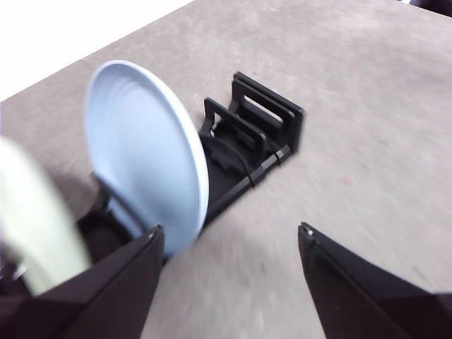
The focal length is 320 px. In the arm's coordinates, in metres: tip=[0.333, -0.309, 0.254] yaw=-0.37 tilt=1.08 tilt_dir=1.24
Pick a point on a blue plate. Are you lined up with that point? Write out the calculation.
Blue plate: at (145, 176)
Going straight down, the gripper lands: below the image
Gap right in the image ≈ -0.103 m
Gap up in the image ≈ 0.154 m
Image right, in the arm's axes = (cos(yaw), sin(yaw)) = (cos(-0.37), sin(-0.37)) = (0.932, -0.362)
Image up, in the arm's axes = (-sin(yaw), cos(yaw)) = (0.362, 0.932)
Move = gap right × image right + gap up × image up = -0.103 × (0.932, -0.362) + 0.154 × (0.362, 0.932) = (-0.040, 0.181) m
Goal = tip + move = (0.333, -0.309) + (-0.040, 0.181) = (0.293, -0.128) m
Length of the move = √((-0.040)² + 0.181²) = 0.185 m
Lined up (within 0.02 m)? 0.185 ≥ 0.02, so no
